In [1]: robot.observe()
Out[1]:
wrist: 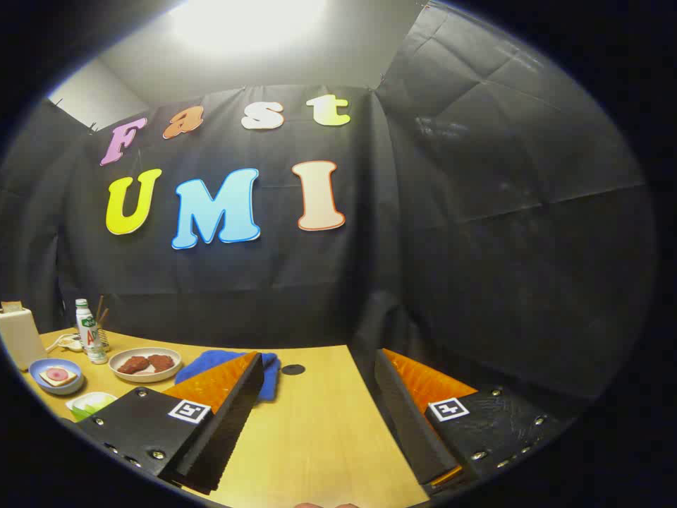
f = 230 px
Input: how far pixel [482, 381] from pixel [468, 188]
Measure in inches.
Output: 24.3
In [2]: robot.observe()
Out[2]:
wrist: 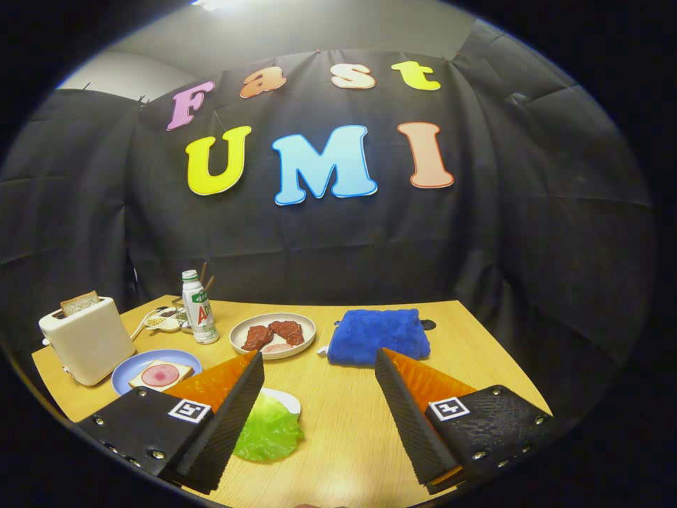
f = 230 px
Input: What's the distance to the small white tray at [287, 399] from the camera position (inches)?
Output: 11.3
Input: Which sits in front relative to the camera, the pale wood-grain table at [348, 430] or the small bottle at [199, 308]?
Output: pale wood-grain table
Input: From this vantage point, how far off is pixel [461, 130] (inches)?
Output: 26.2
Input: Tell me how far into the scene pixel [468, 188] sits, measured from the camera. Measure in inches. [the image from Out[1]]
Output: 21.6
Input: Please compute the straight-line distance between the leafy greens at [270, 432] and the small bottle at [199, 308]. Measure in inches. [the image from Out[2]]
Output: 14.4
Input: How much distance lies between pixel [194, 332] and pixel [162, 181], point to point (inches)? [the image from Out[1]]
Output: 26.9
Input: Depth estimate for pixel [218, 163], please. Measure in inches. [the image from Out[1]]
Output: 28.7
